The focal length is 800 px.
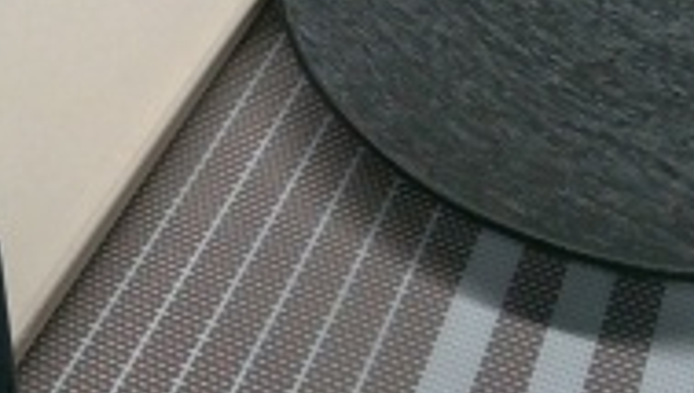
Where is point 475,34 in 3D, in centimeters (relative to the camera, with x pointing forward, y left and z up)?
(21.7, -3.5, 4.4)

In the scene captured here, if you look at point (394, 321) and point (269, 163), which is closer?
point (394, 321)

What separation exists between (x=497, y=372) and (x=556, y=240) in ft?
0.11

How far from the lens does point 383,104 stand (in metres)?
0.20

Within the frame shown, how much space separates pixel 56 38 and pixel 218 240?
0.293ft

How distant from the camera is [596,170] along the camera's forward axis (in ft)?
0.63

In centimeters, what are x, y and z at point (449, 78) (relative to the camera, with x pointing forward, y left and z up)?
(20.6, -2.6, 3.0)

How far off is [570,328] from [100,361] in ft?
0.35

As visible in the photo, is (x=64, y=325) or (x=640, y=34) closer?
(x=64, y=325)

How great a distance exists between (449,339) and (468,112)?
0.06 metres

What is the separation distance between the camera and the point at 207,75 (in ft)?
0.72

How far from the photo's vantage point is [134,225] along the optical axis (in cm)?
20.1

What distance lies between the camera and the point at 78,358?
182mm

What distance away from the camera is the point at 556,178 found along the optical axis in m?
0.19

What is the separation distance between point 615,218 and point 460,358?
47 millimetres

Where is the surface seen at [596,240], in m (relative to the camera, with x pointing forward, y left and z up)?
(0.173, -0.054, -0.010)

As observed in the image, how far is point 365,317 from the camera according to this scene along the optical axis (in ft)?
0.61

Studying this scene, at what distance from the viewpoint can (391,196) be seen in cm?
20.4

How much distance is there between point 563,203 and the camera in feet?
0.59

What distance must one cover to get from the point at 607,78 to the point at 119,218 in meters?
0.13
